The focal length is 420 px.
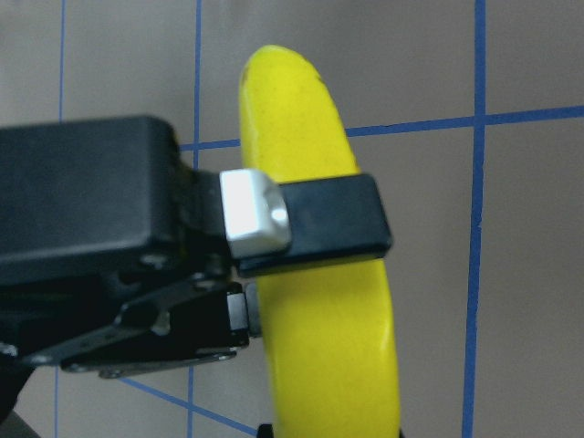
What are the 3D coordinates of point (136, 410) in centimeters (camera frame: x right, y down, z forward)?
(-26.8, 33.1, 72.1)

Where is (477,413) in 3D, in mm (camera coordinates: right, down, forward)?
(183, 194, 415)

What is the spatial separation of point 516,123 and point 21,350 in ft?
1.373

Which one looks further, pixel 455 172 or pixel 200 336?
pixel 455 172

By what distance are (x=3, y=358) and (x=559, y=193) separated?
1.367ft

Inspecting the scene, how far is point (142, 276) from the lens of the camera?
0.338ft

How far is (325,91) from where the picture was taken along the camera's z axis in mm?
150

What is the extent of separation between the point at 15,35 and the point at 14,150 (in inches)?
44.98

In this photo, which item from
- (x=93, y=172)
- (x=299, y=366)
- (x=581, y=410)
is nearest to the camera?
(x=93, y=172)

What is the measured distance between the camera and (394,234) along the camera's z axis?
468mm

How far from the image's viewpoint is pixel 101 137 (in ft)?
0.299

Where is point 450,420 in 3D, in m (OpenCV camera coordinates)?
(0.161, 0.207, 0.429)

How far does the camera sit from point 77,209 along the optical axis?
3.37 inches

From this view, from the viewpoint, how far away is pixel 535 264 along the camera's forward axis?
1.270 feet

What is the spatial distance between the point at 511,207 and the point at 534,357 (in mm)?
140

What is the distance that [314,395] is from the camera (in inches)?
4.68

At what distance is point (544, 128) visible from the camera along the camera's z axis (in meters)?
0.383

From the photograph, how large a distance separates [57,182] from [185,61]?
2.043ft

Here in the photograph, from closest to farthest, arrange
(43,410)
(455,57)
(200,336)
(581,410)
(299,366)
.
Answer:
(299,366)
(200,336)
(581,410)
(455,57)
(43,410)

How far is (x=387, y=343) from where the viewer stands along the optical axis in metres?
0.121

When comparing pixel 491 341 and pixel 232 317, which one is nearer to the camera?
pixel 232 317

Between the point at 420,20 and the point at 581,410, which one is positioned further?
the point at 420,20

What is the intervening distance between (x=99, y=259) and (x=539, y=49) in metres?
0.433
